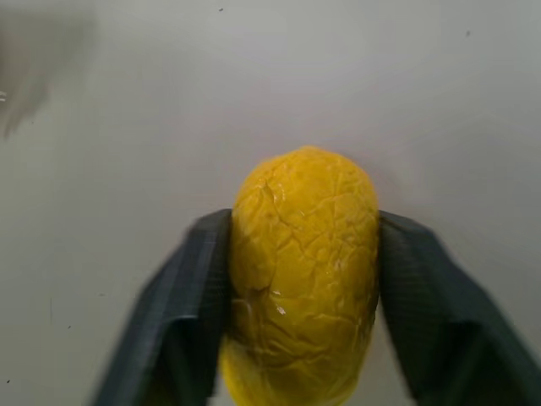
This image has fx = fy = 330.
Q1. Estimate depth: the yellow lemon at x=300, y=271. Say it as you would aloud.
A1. Seventy-two millimetres.

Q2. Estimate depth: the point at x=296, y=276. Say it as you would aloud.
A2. Seventy-two millimetres.

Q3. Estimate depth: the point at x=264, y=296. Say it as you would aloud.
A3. Seventy-three millimetres.

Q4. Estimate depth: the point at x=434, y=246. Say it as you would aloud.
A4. Sixty-eight millimetres.

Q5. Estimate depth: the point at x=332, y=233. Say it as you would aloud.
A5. Seventy-six millimetres.

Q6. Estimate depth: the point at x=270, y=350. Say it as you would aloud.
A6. Seventy-one millimetres.

